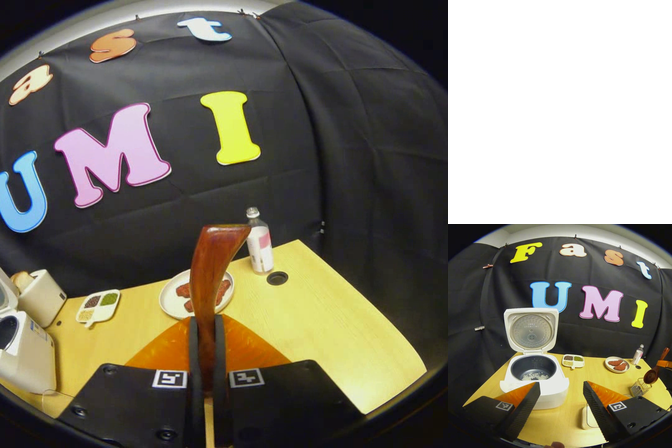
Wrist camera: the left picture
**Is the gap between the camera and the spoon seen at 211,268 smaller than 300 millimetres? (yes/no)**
Yes.

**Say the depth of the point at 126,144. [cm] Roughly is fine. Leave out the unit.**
54

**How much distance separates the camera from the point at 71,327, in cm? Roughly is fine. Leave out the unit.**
39

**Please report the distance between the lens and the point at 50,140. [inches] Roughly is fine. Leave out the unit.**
17

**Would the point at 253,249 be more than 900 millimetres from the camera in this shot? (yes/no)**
No.

